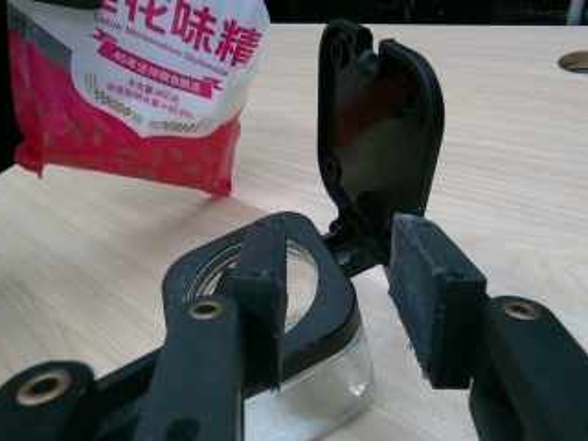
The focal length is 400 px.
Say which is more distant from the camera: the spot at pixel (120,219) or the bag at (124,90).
the spot at pixel (120,219)
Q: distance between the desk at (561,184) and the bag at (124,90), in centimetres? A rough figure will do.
30cm
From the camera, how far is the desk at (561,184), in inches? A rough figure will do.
11in
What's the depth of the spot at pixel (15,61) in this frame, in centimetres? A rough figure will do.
24cm
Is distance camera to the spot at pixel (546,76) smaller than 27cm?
no
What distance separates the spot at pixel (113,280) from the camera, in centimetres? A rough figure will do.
31cm
